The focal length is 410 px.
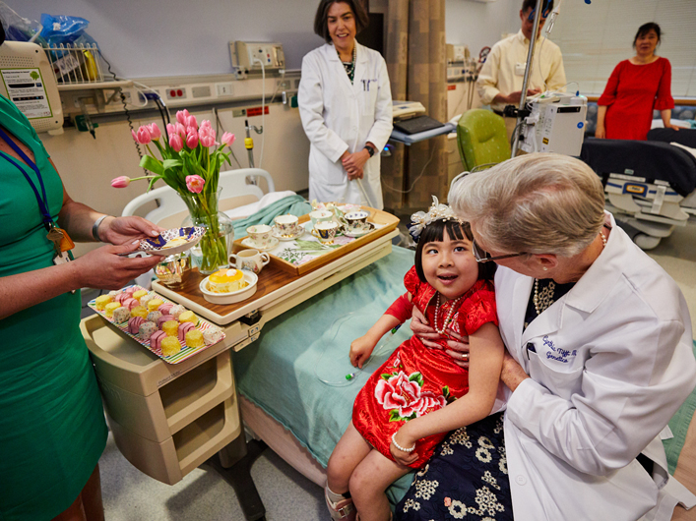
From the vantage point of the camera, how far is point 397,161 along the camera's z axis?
3685mm

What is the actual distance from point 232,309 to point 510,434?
85 centimetres

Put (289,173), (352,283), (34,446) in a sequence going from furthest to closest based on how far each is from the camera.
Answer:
(289,173), (352,283), (34,446)

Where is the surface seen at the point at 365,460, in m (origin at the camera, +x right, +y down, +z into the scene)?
(0.05, 0.53, 1.09)

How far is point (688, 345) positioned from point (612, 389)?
21cm

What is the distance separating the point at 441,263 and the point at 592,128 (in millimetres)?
4691

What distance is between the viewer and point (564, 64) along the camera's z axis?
18.1 feet

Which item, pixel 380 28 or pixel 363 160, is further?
pixel 380 28

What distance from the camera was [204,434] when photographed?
135 centimetres

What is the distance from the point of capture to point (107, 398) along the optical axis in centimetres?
121

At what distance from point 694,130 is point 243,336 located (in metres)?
4.88

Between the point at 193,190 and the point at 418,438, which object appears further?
the point at 193,190

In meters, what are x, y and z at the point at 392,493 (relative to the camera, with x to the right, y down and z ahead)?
(0.12, 0.61, 1.06)

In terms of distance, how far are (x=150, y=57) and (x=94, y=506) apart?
2353 millimetres

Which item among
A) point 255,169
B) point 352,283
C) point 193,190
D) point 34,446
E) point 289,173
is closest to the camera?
point 34,446

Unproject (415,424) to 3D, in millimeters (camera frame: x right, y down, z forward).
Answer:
(172, 413, 1029)

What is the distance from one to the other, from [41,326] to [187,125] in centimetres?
69

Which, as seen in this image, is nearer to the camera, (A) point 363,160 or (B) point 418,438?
(B) point 418,438

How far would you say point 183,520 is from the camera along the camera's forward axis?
1.50m

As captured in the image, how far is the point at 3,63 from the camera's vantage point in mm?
1765

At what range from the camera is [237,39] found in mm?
2826

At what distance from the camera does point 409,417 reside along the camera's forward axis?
3.59ft

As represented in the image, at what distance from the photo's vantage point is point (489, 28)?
5.05 metres
